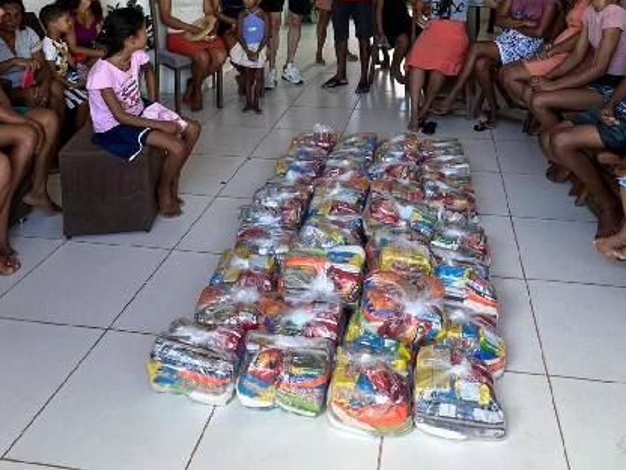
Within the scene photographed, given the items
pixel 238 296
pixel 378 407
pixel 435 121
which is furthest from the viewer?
pixel 435 121

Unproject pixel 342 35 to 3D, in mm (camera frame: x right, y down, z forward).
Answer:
(236, -1561, 5593)

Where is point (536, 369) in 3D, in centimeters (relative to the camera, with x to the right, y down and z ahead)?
(71, 43, 219)

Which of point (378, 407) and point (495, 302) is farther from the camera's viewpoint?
point (495, 302)

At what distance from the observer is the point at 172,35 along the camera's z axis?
499 cm

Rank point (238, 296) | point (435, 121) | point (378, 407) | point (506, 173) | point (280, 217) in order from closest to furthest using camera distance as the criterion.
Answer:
point (378, 407) → point (238, 296) → point (280, 217) → point (506, 173) → point (435, 121)

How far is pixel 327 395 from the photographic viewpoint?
198 centimetres

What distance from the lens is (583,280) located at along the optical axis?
273 centimetres

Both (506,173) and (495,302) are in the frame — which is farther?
(506,173)

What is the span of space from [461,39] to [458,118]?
1.82ft

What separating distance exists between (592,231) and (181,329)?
1.98 metres

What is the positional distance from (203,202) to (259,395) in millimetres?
1648

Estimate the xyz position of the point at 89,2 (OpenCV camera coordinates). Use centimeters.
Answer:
(-131, -137, 432)

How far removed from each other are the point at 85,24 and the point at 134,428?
10.1 feet

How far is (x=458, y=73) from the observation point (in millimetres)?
4719

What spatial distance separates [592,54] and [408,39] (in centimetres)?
192

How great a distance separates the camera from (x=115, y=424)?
198 centimetres

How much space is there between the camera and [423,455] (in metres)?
1.84

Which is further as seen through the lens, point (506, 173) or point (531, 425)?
point (506, 173)

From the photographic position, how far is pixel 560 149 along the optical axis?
3.24m

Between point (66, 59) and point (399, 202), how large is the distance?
2.13m

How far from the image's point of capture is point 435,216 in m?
2.90

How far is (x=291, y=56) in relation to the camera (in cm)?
589
